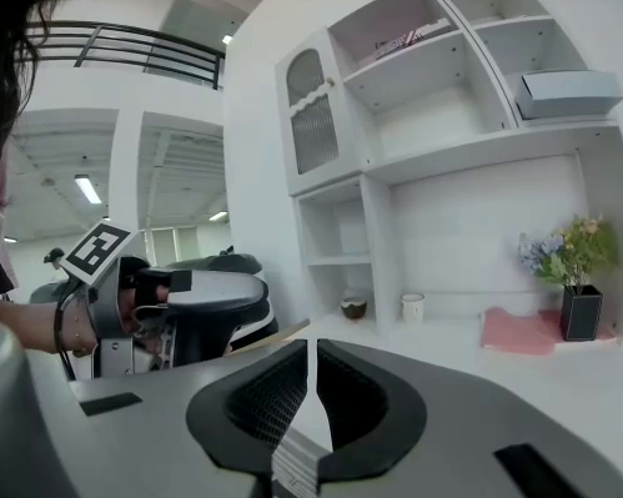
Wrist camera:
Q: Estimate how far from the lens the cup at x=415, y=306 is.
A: 22.0 inches
